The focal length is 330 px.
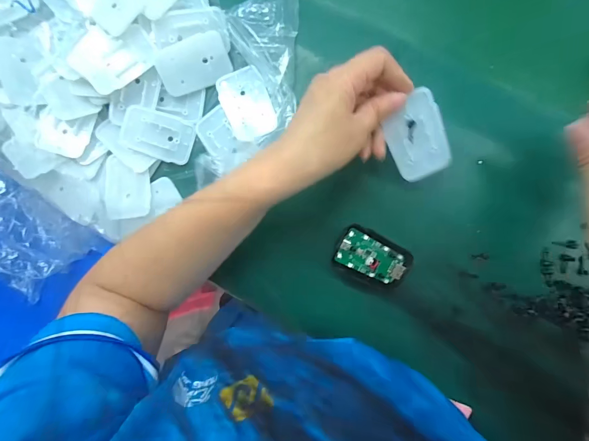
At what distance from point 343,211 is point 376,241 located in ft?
0.166

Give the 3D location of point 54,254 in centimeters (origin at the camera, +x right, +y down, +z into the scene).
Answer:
(-43.6, 6.1, 59.4)

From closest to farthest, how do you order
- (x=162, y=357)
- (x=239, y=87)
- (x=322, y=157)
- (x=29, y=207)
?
1. (x=322, y=157)
2. (x=162, y=357)
3. (x=239, y=87)
4. (x=29, y=207)

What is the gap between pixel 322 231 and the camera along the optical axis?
0.325 meters

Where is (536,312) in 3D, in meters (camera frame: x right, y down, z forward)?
(0.217, 0.083, 0.292)

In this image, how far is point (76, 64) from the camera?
0.312m

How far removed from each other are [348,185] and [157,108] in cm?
20.8

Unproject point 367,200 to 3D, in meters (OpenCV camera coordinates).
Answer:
(0.073, -0.020, 0.326)

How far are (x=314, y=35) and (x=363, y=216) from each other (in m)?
0.183

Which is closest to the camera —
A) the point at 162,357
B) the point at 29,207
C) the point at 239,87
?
the point at 162,357

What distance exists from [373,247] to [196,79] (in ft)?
0.779

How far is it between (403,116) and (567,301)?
0.220 meters

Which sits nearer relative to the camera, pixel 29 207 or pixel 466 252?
pixel 466 252

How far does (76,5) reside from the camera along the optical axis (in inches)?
12.30

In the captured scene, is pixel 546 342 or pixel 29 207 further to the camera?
pixel 29 207

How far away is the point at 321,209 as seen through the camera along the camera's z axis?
32.3 cm

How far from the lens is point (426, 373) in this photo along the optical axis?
1.039 ft

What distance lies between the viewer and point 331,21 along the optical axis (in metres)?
0.319

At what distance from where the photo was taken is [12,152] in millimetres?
321

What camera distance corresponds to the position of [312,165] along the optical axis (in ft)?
0.750

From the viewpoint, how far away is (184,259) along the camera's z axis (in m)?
0.284

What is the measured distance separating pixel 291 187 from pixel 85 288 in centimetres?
18.6

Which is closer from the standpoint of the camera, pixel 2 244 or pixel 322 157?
pixel 322 157
